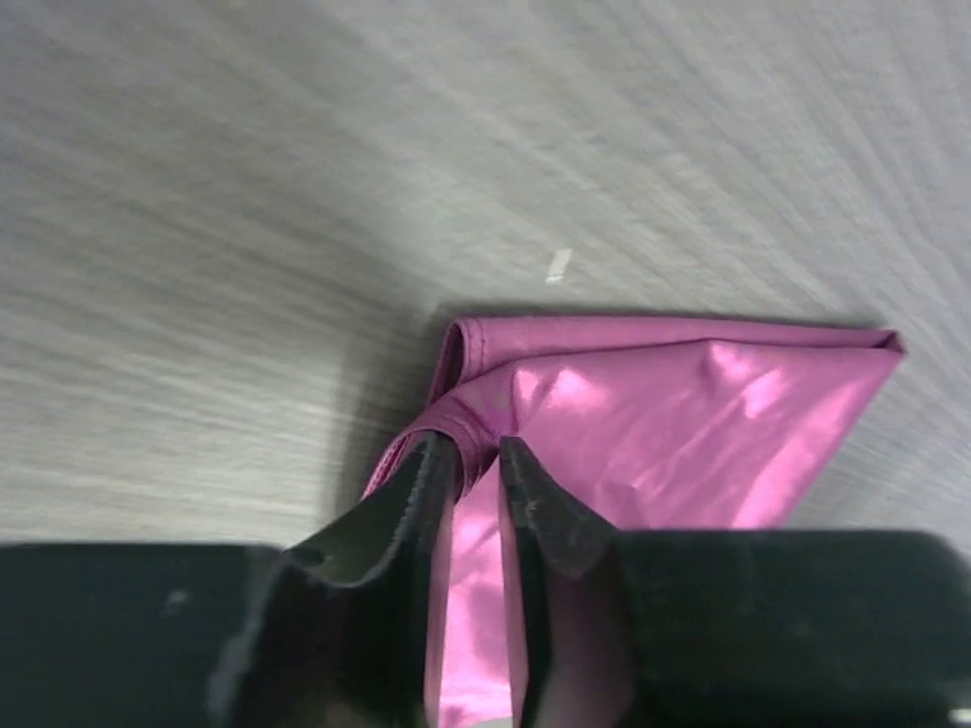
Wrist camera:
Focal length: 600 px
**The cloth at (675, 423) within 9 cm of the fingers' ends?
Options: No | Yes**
No

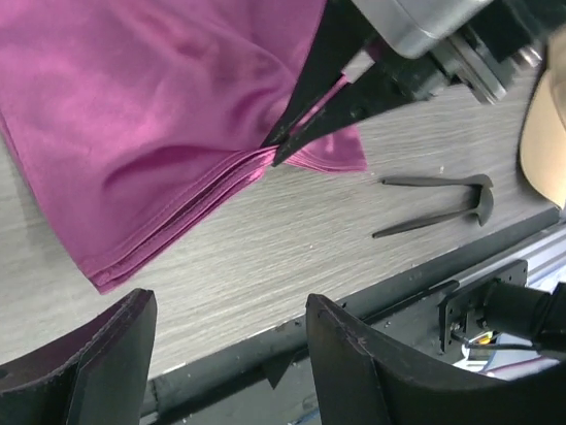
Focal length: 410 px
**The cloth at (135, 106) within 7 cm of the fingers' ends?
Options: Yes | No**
No

